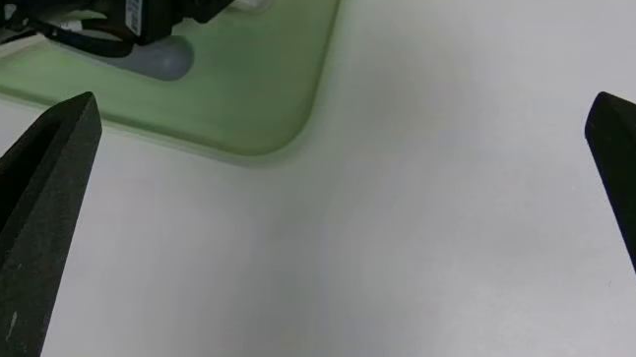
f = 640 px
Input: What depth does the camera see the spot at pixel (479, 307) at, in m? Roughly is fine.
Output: I'd estimate 0.32 m.
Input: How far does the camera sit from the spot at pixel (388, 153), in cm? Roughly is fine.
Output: 33 cm.
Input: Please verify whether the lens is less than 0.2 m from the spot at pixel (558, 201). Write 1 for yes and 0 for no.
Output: 0
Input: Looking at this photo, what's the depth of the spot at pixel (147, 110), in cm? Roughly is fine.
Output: 35 cm, roughly.
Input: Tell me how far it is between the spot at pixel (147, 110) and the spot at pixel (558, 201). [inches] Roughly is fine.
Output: About 9 in.
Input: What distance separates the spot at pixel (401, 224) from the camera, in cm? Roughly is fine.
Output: Roughly 32 cm.
